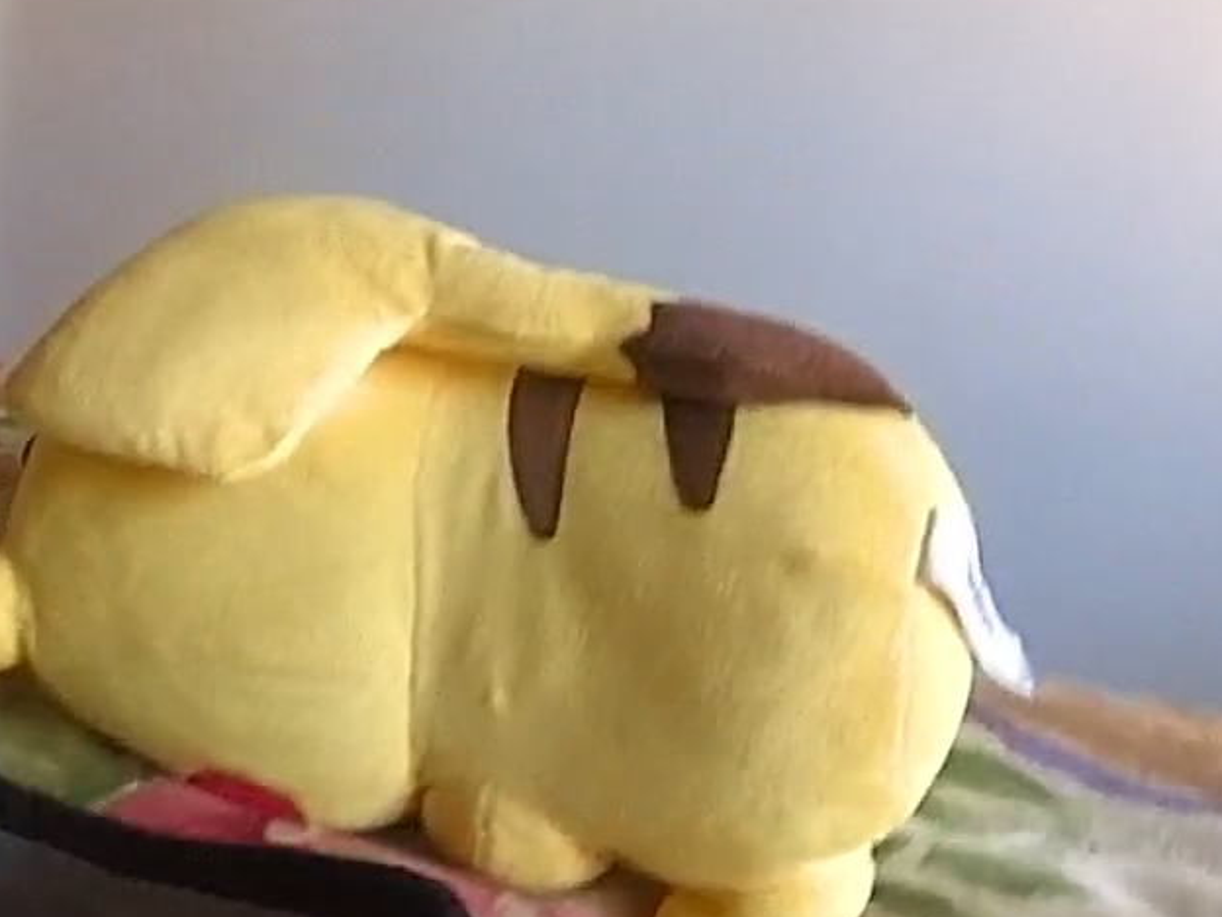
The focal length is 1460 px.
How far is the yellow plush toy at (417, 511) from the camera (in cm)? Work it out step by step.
True size ≈ 22.1 cm
Endpoints: (316, 820), (503, 254)
Size in pixels = √((503 − 316)² + (820 − 254)²) = 596 px
Distance = focal length × true size / size in pixels = 1460 × 22.1 / 596 = 54.1 cm
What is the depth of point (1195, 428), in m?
1.32
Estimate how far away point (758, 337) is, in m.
0.51
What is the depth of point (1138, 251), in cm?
129.0
